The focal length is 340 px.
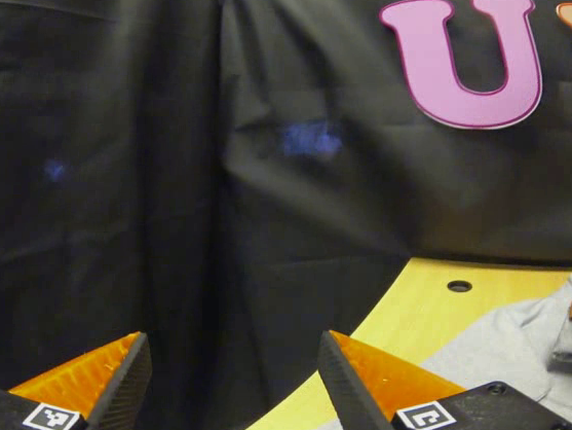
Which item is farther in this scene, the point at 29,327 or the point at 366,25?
the point at 366,25

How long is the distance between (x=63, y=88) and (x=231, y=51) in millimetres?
448

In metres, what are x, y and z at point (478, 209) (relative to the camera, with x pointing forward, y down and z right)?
(0.627, -0.006, 0.419)

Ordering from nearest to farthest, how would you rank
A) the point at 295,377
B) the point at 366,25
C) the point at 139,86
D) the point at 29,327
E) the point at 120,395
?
the point at 120,395 < the point at 29,327 < the point at 139,86 < the point at 366,25 < the point at 295,377

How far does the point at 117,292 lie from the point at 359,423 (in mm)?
483

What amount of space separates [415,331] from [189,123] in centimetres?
58.5

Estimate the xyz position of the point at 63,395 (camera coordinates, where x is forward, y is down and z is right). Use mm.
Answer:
(74, 71, -69)

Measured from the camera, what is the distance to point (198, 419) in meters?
0.66

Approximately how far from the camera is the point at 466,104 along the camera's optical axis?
22.20 inches

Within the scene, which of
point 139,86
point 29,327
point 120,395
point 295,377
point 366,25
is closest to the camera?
point 120,395

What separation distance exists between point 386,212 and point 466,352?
41.7 cm

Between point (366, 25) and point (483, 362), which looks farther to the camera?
point (366, 25)

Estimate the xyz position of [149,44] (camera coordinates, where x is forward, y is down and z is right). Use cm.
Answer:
(47.5, -34.5, -23.4)

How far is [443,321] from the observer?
48.8cm

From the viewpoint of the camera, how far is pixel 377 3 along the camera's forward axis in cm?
56.6

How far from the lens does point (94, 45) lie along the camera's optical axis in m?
0.39

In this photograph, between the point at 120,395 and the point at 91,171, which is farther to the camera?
the point at 91,171

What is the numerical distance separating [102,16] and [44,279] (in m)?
0.48

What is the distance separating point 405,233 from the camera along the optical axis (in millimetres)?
734

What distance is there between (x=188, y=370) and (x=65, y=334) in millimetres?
322

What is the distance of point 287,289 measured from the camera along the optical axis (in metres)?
0.79

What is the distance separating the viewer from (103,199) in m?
0.44

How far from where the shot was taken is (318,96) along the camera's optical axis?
0.69 metres
